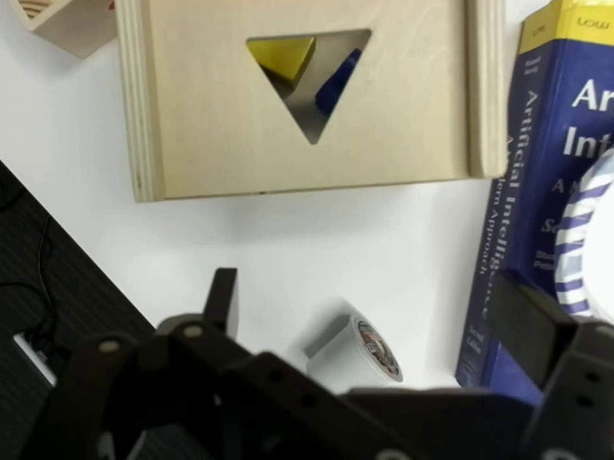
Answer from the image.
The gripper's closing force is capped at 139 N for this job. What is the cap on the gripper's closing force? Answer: 139 N
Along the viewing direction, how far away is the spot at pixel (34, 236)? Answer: Approximately 45 inches.
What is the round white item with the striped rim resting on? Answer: A blue book
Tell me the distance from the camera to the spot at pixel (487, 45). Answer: 7 inches or so.
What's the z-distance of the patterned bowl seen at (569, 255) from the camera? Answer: That's 10 inches.
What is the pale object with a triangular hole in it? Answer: A wooden box
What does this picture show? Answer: A black gripper is above a white table with a wooden box that has a triangular hole, a small white cylinder, and a blue book with a striped round dish on it.
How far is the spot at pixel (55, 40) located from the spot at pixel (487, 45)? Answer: Best guess: 9 inches.
